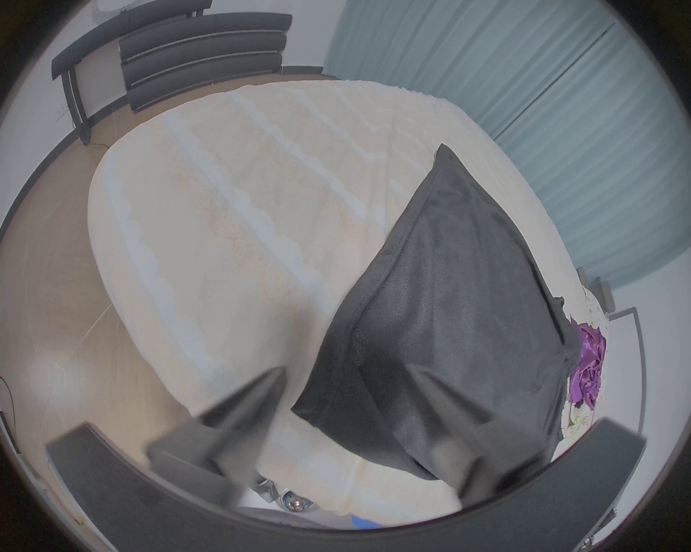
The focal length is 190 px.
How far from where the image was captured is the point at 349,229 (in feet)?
0.466

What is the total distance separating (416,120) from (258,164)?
35.8cm

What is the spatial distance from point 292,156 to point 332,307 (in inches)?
5.41

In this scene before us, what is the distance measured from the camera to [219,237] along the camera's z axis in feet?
0.342

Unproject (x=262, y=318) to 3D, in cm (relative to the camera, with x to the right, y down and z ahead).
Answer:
(-4.7, 2.4, 9.9)

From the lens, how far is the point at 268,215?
4.78 inches

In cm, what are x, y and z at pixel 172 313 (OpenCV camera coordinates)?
(-9.8, 2.1, 8.2)

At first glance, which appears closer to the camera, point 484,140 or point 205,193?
point 205,193

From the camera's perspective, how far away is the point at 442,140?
0.305 metres

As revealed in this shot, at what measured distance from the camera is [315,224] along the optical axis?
133 mm

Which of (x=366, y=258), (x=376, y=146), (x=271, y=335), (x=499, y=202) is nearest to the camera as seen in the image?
(x=271, y=335)

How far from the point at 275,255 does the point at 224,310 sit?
0.045m

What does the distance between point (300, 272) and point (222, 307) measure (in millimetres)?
51

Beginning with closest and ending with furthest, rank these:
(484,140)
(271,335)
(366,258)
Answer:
(271,335) → (366,258) → (484,140)

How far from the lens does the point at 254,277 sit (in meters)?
0.105

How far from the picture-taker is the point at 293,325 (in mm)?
105

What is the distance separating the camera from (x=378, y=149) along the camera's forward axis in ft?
0.651

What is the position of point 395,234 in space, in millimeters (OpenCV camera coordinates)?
(43, -34, 151)

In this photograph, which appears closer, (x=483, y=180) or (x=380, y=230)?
(x=380, y=230)

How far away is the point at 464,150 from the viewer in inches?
13.64

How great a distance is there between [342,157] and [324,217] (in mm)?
85

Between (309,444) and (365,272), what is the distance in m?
0.116

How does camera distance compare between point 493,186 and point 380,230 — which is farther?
point 493,186
